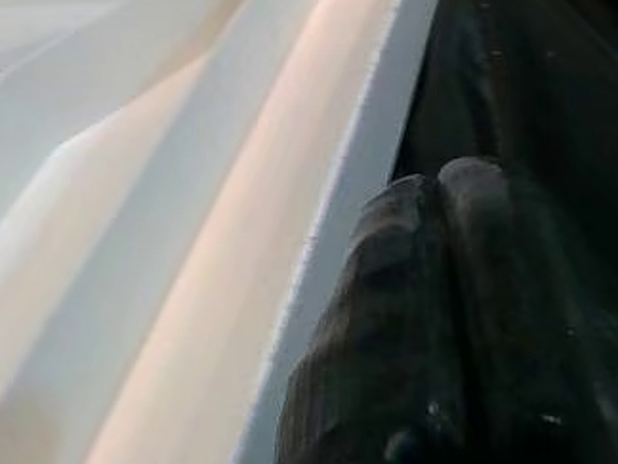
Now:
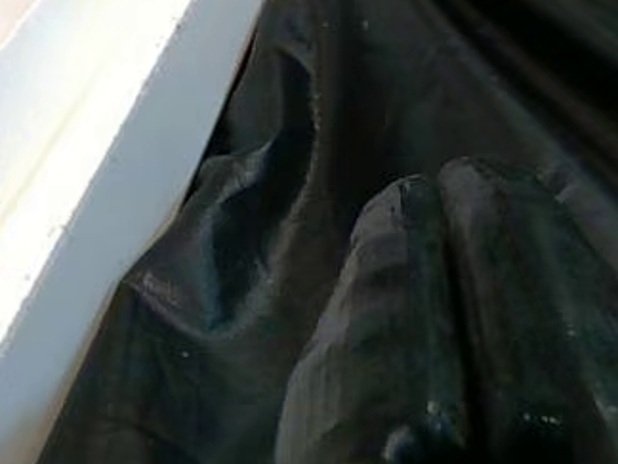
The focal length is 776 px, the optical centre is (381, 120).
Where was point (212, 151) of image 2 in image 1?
[404, 171]
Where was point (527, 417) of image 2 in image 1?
on the gripper
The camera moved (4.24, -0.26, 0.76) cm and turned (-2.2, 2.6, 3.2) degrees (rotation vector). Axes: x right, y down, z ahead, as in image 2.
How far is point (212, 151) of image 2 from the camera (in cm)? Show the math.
Match in image 1: (404, 171)
Lens distortion: small
With the camera's turn undone = (404, 171) rotated by (2.2, -2.6, -3.2) degrees = (371, 141)
Shift in x = 371 - 212 = 159 px
Pixels from centre = 371 - 381 = -10 px
Depth = (focal length · move right - pixels from centre · move ahead) / shift = (776 · 4.24 - (-10) · 0.76) / 159 = (3290.24 - (-7.6)) / 159 = 3297.84 / 159 = 20.7 cm
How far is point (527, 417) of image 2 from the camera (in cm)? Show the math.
Match in image 1: it moves with the camera, so can't triangulate
Estimated depth ≈ 5.7 cm
